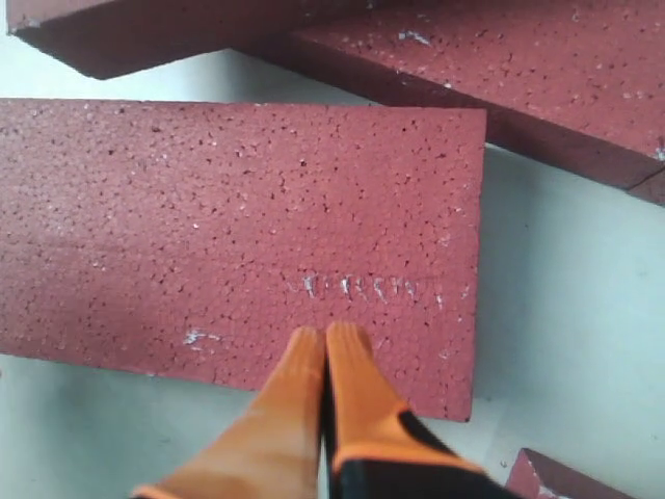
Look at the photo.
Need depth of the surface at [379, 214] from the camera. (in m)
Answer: Around 0.200 metres.
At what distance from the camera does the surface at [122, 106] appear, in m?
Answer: Around 0.226 metres.
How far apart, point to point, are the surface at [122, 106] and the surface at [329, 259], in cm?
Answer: Around 11.5 centimetres.
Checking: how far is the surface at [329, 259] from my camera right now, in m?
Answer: Around 0.202 metres.
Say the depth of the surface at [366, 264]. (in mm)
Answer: Around 199 millimetres.
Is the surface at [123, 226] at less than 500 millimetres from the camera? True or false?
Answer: True.
